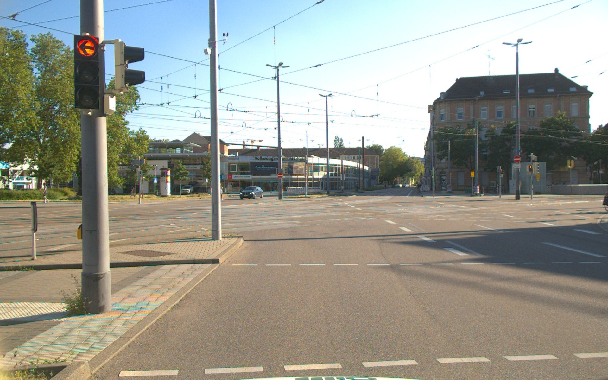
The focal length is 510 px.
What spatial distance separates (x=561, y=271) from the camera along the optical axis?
389 inches

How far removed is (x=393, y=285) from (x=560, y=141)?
3059 inches

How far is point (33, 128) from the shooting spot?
203 feet

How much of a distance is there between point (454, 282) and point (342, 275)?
1.95 m

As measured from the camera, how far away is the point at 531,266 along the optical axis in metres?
10.5

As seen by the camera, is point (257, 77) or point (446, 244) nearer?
point (446, 244)

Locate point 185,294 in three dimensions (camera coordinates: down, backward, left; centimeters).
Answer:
(146, -723, 174)

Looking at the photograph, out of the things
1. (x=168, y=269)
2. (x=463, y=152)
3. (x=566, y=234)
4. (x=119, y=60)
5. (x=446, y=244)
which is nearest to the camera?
(x=119, y=60)

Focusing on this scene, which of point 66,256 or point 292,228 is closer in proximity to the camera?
point 66,256

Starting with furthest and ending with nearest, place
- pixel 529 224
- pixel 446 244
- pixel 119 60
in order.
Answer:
pixel 529 224, pixel 446 244, pixel 119 60

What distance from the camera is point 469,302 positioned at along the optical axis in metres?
7.13

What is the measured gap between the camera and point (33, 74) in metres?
64.3

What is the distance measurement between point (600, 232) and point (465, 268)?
1089 centimetres

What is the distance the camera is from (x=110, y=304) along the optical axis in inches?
244

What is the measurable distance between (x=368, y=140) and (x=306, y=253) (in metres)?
37.5

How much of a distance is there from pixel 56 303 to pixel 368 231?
12.2 meters

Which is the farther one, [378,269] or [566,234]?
[566,234]

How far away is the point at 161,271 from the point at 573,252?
392 inches

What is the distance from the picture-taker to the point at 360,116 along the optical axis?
100 ft

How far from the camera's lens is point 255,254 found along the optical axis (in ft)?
38.4

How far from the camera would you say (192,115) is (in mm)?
28302

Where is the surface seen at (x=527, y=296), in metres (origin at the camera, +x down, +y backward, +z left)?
(1.53, -7.51, -3.20)

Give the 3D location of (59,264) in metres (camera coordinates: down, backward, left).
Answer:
(1.41, -9.76, 4.77)
